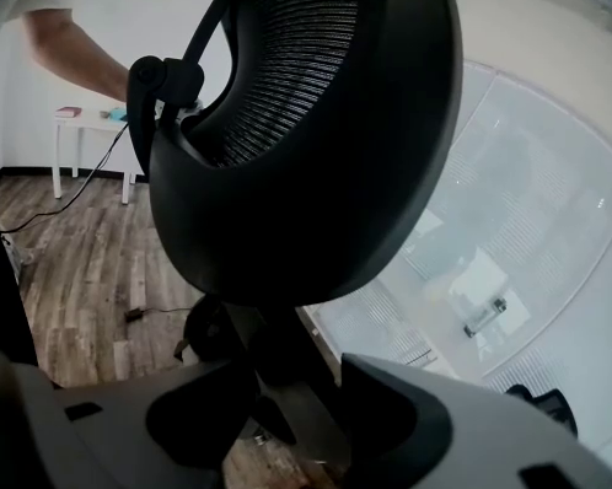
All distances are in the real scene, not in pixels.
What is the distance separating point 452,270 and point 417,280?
0.714 feet

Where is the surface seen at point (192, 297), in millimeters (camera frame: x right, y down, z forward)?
(-796, 357, 1144)

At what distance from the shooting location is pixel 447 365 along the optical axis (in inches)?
23.20

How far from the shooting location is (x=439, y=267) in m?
0.948

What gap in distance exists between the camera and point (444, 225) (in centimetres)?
95.4

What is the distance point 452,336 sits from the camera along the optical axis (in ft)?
2.432

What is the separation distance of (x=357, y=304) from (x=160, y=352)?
131.6cm

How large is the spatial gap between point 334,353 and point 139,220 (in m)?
2.142

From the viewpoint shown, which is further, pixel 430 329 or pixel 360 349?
pixel 360 349

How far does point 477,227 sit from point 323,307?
1.256 metres

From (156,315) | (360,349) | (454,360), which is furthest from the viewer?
(360,349)

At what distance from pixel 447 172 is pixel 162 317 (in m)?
1.951

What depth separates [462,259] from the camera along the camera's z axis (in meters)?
0.860

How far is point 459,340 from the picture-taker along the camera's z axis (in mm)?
690

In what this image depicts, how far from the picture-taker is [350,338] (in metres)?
1.305

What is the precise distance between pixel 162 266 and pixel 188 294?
32.7 centimetres

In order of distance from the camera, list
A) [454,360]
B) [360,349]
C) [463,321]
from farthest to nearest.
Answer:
1. [360,349]
2. [463,321]
3. [454,360]

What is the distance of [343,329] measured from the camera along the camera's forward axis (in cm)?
136.6

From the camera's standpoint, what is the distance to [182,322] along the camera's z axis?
963 mm

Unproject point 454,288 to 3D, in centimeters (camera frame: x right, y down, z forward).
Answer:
(84.3, 22.8, 87.0)

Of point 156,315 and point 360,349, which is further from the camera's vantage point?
point 360,349

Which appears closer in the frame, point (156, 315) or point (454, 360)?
point (454, 360)

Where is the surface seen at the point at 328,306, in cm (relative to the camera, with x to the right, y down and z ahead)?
(19.2, 52.2, 150.0)
